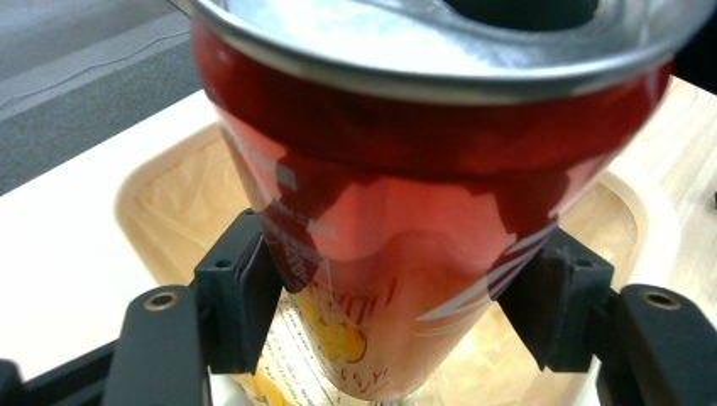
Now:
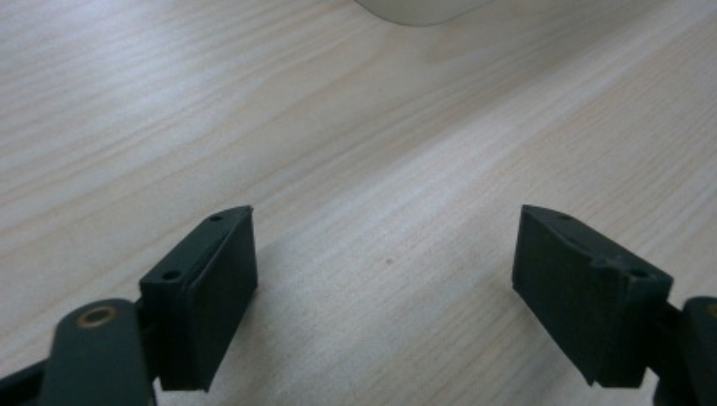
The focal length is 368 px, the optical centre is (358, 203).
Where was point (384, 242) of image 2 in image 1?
out of view
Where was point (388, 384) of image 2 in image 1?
out of view
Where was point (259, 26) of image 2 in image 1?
out of view
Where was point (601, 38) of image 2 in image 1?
out of view
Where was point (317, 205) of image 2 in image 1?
out of view
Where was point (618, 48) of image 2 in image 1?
out of view
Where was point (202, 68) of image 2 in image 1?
out of view
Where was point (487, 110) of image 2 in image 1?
out of view
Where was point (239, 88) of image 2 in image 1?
out of view
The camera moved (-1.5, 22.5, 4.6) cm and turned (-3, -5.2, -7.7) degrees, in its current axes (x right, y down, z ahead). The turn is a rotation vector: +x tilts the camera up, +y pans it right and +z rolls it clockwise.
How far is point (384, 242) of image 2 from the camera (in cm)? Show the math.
Same point in image 1: out of view, so can't triangulate
Estimated depth ~ 11.3 cm
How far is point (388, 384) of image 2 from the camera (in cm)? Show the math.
Same point in image 1: out of view, so can't triangulate
Estimated depth ~ 9.4 cm
